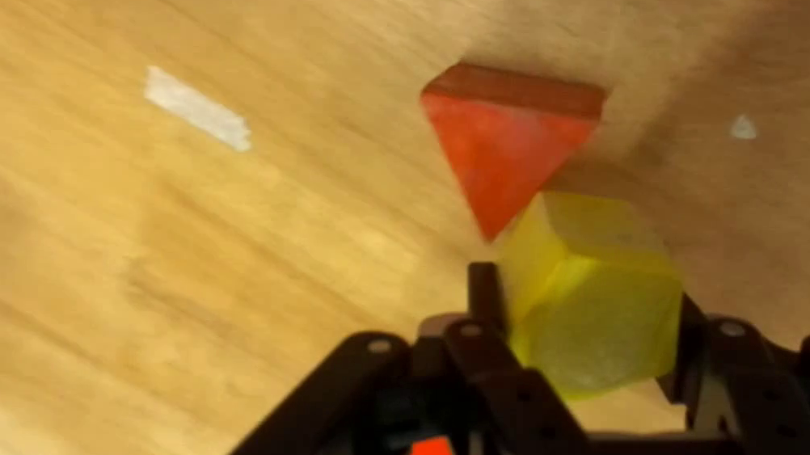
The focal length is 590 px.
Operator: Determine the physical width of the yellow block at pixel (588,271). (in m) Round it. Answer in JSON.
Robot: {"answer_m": 0.04}
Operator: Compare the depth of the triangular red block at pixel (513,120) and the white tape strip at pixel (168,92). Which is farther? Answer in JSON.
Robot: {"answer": "white tape strip"}
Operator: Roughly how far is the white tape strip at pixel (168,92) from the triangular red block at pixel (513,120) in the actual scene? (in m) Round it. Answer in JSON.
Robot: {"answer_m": 0.14}
